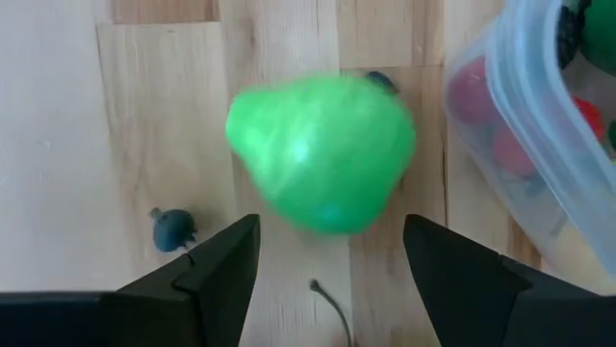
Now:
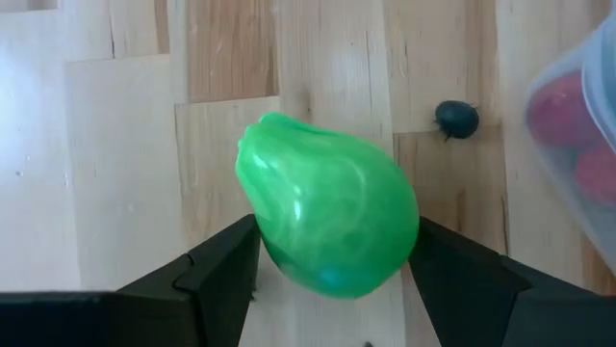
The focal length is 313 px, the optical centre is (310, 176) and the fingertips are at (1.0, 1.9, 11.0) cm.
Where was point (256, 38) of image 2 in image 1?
out of view
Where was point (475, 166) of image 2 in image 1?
[419, 105]
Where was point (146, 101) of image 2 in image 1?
[59, 17]
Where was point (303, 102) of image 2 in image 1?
[246, 30]
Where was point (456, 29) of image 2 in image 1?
out of view
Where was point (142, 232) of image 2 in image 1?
[64, 173]
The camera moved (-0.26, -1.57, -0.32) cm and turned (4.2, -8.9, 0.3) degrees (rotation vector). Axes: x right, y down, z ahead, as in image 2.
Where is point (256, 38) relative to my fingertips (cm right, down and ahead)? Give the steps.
In image 1: out of view, so can't triangulate
Depth by eye ≈ 12.3 cm
Right of the camera = (x - centre x) * depth / focal length = (256 - 310) * 12.3 / 313 = -2.1 cm
Down from the camera = (y - centre y) * depth / focal length = (38 - 176) * 12.3 / 313 = -5.4 cm
Offset = (right, down, depth) - fingertips = (-2.1, -5.4, 12.3) - (1.0, 1.9, 11.0) = (-3.1, -7.3, 1.3) cm
Would the fingertips close on that exact spot? no
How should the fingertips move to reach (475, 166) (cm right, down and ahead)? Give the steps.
In image 1: (419, 105)
Lens distortion: small
Corrected for the turn = (419, 105) rotated by (-4.2, 8.9, -0.3) degrees = (475, 124)
Shift in y = 124 - 166 = -42 px
Pixels from centre = 124 - 176 = -52 px
Depth = (focal length * move down - pixels from centre * move ahead) / shift = (313 * (-1.57) - (-52) * (-0.32)) / (-42) = (-491.41 - 16.64) / (-42) = -508.05 / (-42) = 12.1 cm
Right of the camera = (x - centre x) * depth / focal length = (475 - 310) * 12.1 / 313 = 6.4 cm
Down from the camera = (y - centre y) * depth / focal length = (166 - 176) * 12.1 / 313 = -0.4 cm
Offset = (right, down, depth) - fingertips = (6.4, -0.4, 12.1) - (1.0, 1.9, 11.0) = (5.4, -2.3, 1.1) cm
Would the fingertips close on that exact spot? no
